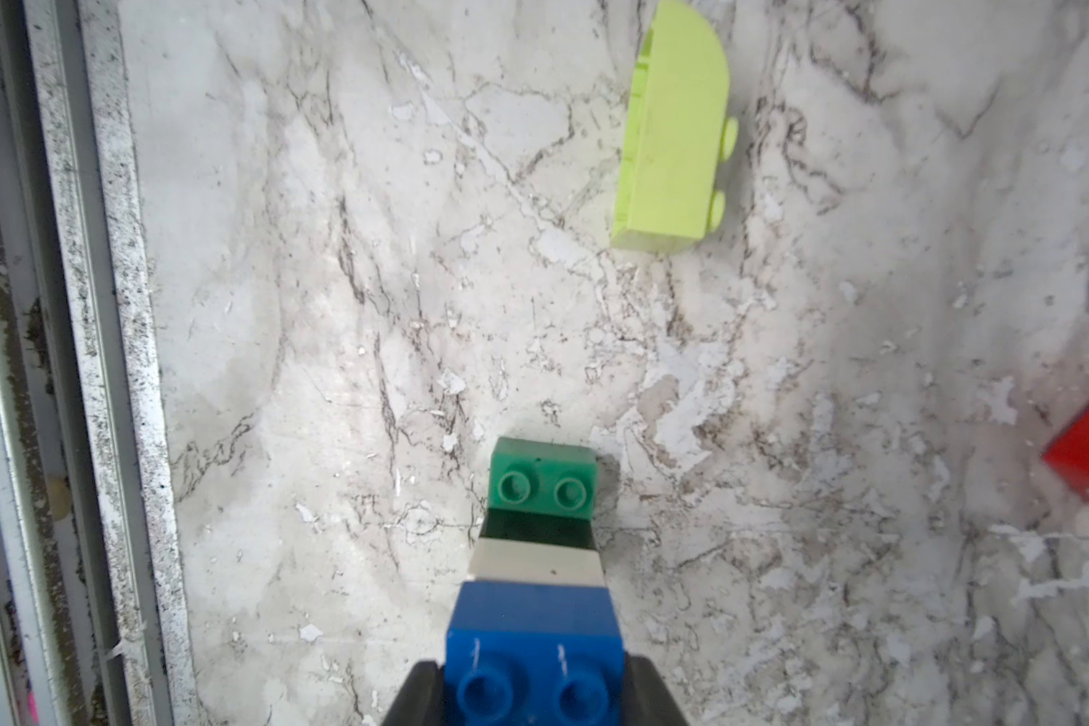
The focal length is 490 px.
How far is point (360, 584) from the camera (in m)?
0.174
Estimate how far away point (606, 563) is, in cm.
16.8
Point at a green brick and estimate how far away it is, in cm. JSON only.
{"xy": [541, 476], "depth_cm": 13.7}
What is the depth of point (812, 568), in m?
0.164
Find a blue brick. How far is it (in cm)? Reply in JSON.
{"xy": [537, 655], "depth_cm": 7.7}
